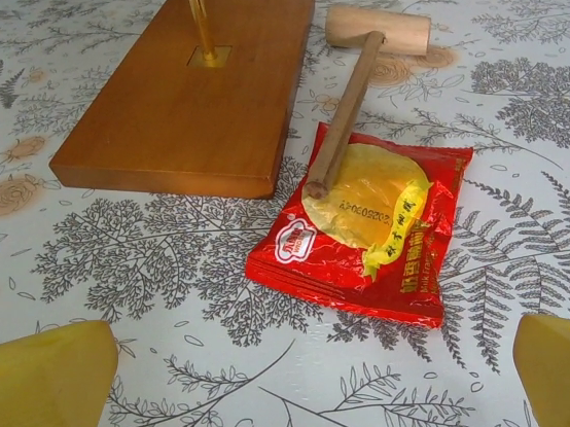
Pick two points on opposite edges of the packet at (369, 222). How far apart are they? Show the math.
Physical size: about 7.8 cm
Endpoints: (283, 207), (450, 238)
Size in pixels = sqrt((450 - 283)^2 + (238 - 207)^2) = 170 px
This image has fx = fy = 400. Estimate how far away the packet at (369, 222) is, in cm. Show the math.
Depth = focal length * physical size / size in pixels = 400 * 7.8 / 170 = 18.4 cm
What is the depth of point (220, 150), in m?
0.211
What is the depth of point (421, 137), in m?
0.237
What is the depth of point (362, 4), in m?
0.346
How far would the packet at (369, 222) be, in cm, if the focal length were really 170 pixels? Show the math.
Depth = focal length * physical size / size in pixels = 170 * 7.8 / 170 = 7.8 cm
